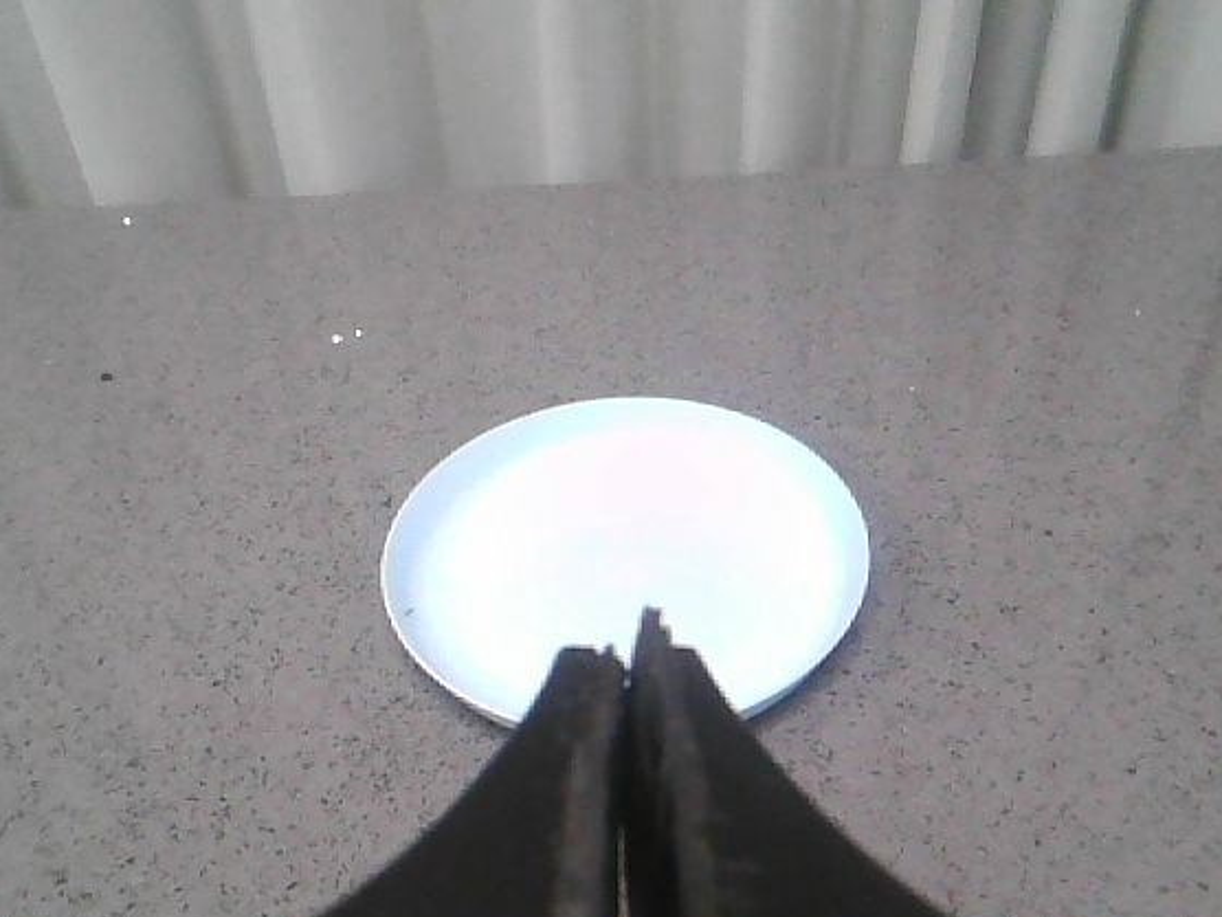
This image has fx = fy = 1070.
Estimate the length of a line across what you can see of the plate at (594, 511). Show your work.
Physical size ≈ 18.4 cm
Opposite edges: (380, 565), (866, 552)
Size in the image = √((866 − 380)² + (565 − 552)²) = 486 px
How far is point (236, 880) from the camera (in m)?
0.33
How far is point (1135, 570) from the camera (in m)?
0.41
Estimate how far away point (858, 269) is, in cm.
60.4
